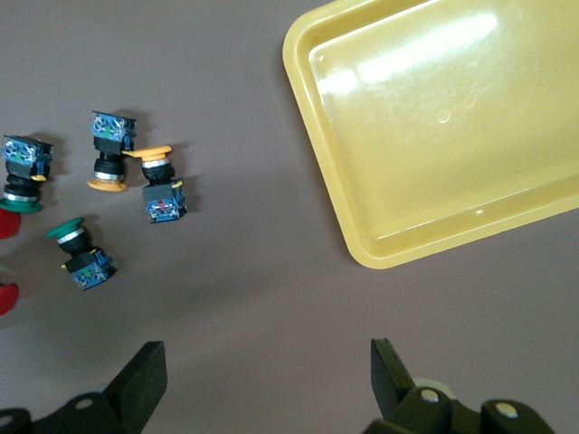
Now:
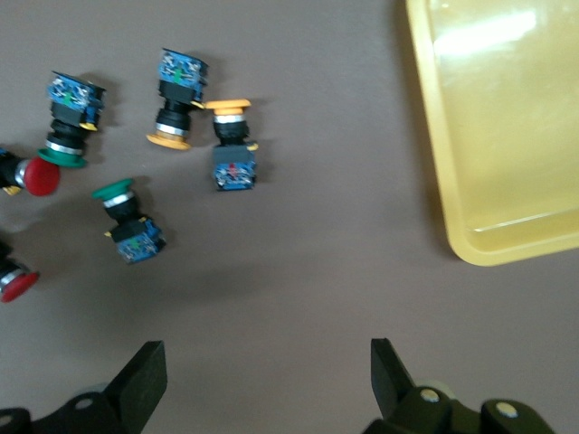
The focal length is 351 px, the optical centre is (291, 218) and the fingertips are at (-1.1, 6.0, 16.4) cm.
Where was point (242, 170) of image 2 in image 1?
[169, 204]
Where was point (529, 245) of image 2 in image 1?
[414, 248]
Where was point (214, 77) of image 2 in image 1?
[142, 128]
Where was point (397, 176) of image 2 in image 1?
[303, 198]
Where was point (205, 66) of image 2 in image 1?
[132, 121]
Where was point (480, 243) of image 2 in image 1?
[376, 250]
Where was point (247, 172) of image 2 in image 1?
[173, 205]
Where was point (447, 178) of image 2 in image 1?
[338, 198]
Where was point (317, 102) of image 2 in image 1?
[229, 142]
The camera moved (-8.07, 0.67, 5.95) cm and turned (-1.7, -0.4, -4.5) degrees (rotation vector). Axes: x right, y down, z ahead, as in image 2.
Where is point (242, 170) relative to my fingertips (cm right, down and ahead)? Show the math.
Match in image 1: (169, 204)
Lens distortion: small
Corrected for the turn = (169, 204) rotated by (1.7, 0.4, 4.5) degrees = (173, 184)
Parallax in x = 173 - 242 = -69 px
Pixels from centre = 173 - 291 = -118 px
Depth = (focal length · move right - pixels from centre · move ahead) / parallax = (351 · (-8.07) - (-118) · 5.95) / (-69) = (-2832.57 - (-702.1)) / (-69) = -2130.47 / (-69) = 30.9 cm
Right of the camera = (x - centre x) · depth / focal length = (242 - 291) · 30.9 / 351 = -4.3 cm
Down from the camera = (y - centre y) · depth / focal length = (170 - 218) · 30.9 / 351 = -4.2 cm
From the fingertips = (right, down, depth) - fingertips = (-4.3, -4.2, 30.9) - (-1.1, 6.0, 16.4) = (-3.2, -10.2, 14.5) cm
Would the fingertips close on that exact spot? no
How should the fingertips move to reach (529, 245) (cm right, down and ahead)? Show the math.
Match in image 1: (414, 248)
Lens distortion: small
Corrected for the turn = (414, 248) rotated by (1.7, 0.4, 4.5) degrees = (414, 247)
Parallax in x = 414 - 529 = -115 px
Pixels from centre = 414 - 291 = 123 px
Depth = (focal length · move right - pixels from centre · move ahead) / parallax = (351 · (-8.07) - 123 · 5.95) / (-115) = (-2832.57 - 731.85) / (-115) = -3564.42 / (-115) = 31.0 cm
Right of the camera ≈ 21.3 cm
Down from the camera ≈ 2.4 cm
From the fingertips = (right, down, depth) - fingertips = (21.3, 2.4, 31.0) - (-1.1, 6.0, 16.4) = (22.4, -3.6, 14.6) cm
Would the fingertips close on that exact spot? no
